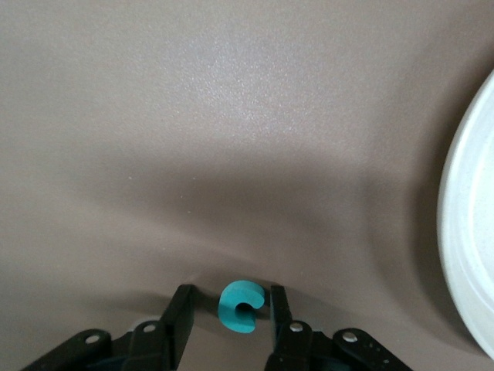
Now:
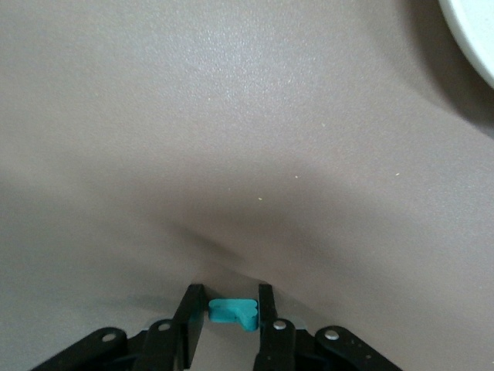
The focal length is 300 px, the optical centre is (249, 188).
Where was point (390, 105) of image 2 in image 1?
[424, 357]
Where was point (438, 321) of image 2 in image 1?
out of view
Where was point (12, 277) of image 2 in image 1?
out of view
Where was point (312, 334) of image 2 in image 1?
on the gripper
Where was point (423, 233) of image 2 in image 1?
out of view
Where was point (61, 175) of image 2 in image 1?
out of view
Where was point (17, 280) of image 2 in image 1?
out of view
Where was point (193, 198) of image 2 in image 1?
out of view
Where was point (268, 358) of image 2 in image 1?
on the gripper
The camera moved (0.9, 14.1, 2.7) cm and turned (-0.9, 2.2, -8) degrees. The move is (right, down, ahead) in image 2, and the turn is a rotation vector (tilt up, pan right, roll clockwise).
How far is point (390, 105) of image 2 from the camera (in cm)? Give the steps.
In image 1: (424, 357)
Lens distortion: small
Without the rotation = (424, 357) rotated by (0.9, -2.2, 8) degrees = (383, 369)
Parallax in y = 369 - 105 = 264 px
Pixels from centre = 369 - 188 = 181 px
Depth = (focal length × move down - pixels from centre × move ahead) / parallax = (300 × 14.1 - 181 × 2.7) / 264 = (4230 - 488.7) / 264 = 3741.3 / 264 = 14.2 cm
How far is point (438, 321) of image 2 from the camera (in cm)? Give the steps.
In image 1: out of view, so can't triangulate
Estimated depth ≈ 16.1 cm
